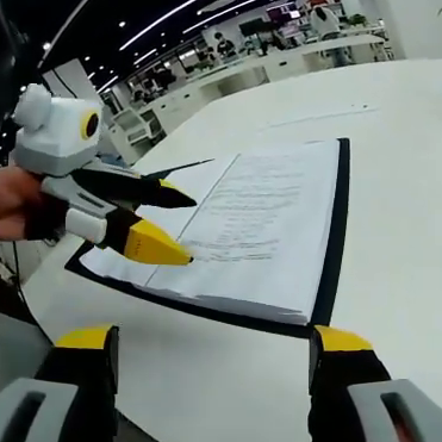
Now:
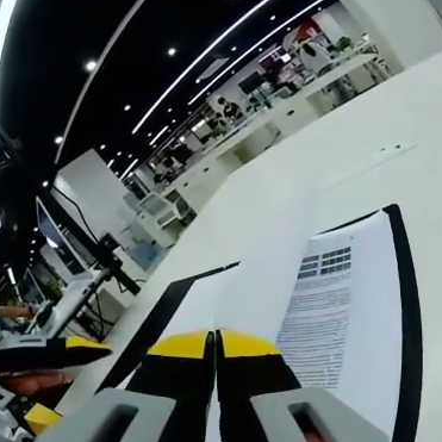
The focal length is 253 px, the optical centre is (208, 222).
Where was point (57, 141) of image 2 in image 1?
[45, 46]
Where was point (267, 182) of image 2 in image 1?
[247, 110]
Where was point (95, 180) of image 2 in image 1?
[74, 89]
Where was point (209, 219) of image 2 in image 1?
[188, 131]
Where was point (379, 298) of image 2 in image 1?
[321, 183]
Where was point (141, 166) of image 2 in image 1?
[119, 83]
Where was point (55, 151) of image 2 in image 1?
[41, 56]
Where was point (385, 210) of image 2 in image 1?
[338, 139]
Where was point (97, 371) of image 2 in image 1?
[68, 247]
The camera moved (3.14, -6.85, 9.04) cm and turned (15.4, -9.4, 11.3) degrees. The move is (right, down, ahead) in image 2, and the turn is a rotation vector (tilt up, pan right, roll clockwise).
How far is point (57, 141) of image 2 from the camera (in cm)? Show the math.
Same point in image 1: (45, 46)
Lens distortion: too large to triangulate
Depth: about 365.4 cm
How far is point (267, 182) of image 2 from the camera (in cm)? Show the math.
Same point in image 1: (247, 110)
Lens distortion: too large to triangulate
Depth: about 68.5 cm
